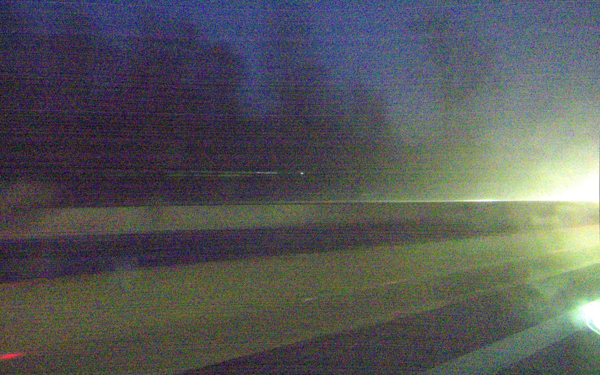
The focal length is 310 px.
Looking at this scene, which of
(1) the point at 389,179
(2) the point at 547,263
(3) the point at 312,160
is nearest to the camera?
(2) the point at 547,263

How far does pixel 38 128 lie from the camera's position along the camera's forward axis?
24654 mm

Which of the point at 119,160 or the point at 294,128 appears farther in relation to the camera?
the point at 294,128

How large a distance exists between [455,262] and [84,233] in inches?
199

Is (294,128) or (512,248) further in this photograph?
(294,128)

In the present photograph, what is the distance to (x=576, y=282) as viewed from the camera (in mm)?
5150

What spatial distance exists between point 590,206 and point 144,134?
26845 millimetres

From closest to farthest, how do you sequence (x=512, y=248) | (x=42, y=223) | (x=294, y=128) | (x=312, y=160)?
(x=42, y=223)
(x=512, y=248)
(x=294, y=128)
(x=312, y=160)

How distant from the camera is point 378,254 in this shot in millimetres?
3772

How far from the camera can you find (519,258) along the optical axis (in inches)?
219

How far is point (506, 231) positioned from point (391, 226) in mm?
1983

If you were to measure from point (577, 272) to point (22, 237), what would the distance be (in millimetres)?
8744

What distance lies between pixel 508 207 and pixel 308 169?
1368 inches

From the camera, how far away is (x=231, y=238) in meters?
4.73

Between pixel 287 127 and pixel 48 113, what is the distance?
22659mm

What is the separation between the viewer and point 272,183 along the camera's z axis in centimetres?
3461

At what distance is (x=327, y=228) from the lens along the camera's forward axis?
563 cm

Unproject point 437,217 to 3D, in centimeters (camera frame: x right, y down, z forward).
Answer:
(294, 58, 669)

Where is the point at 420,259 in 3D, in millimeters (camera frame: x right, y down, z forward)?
(1604, 908, 4184)

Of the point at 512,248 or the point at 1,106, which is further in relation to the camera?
the point at 1,106

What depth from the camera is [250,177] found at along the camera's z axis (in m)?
42.7

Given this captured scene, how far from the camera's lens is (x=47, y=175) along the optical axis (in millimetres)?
25327

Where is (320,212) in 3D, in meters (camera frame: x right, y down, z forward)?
(0.33, 0.40, 5.62)
